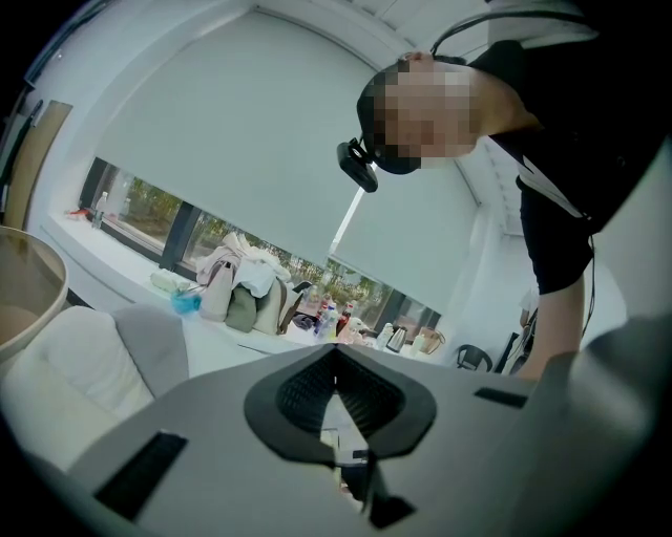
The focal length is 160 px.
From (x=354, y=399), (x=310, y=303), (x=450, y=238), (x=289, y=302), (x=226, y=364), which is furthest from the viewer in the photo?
(x=450, y=238)

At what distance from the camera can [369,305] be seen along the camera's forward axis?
1.41 m

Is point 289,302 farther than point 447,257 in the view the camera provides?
No

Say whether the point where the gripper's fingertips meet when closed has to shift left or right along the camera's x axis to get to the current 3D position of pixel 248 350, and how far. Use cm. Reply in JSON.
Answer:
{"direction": "left", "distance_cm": 38.2}

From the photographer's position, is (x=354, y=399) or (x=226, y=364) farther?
(x=226, y=364)

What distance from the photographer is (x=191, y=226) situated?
0.68 meters

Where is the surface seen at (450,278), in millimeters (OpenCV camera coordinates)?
(1409, 126, 1678)

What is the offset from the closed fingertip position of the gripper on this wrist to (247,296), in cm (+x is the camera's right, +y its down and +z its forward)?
(-37.2, 6.3, 49.1)

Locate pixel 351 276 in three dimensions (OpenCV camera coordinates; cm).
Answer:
(13.1, 6.7, 128.9)

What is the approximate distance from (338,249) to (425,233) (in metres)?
0.91

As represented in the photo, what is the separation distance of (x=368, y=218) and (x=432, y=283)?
3.423 ft

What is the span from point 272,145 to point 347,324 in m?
1.16

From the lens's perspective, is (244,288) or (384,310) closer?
(244,288)

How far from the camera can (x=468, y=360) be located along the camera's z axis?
5.323 ft

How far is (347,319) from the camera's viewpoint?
1031 mm

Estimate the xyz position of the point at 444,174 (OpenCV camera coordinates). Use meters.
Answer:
(1.188, -1.020, 1.370)

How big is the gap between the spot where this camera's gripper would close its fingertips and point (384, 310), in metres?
1.45

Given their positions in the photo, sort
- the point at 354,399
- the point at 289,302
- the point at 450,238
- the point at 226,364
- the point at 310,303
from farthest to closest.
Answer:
the point at 450,238 > the point at 310,303 > the point at 289,302 > the point at 226,364 > the point at 354,399

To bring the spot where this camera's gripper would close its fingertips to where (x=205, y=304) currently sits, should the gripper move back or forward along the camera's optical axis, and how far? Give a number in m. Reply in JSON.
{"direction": "forward", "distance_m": 0.409}

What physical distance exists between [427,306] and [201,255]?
202.2 centimetres

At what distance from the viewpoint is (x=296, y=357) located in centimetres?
8.7

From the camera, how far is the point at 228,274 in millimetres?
548

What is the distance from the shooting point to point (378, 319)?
1.46 m

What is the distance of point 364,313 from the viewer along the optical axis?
140.1 centimetres

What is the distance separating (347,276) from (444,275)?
118.4 centimetres

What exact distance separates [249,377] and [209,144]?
1.03m

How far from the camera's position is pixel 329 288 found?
4.111ft
